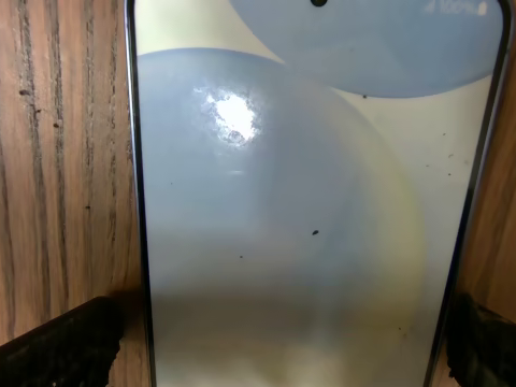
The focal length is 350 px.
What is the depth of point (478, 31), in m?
0.07
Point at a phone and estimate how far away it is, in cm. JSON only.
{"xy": [314, 102], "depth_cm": 7.2}
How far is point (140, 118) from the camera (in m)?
0.08
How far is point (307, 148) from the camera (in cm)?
7.5
